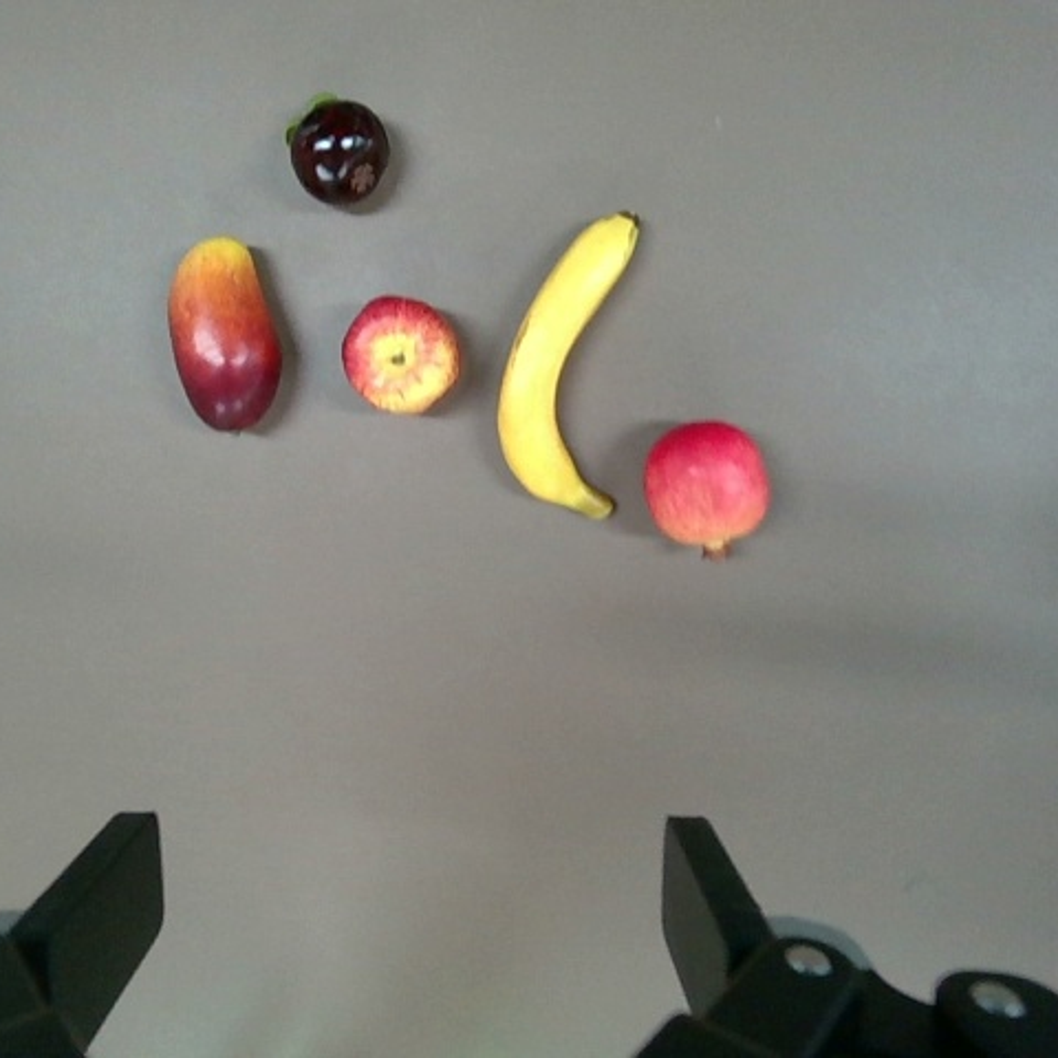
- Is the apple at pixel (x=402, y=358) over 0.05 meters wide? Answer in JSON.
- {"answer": true}
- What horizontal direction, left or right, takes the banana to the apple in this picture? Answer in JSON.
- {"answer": "left"}
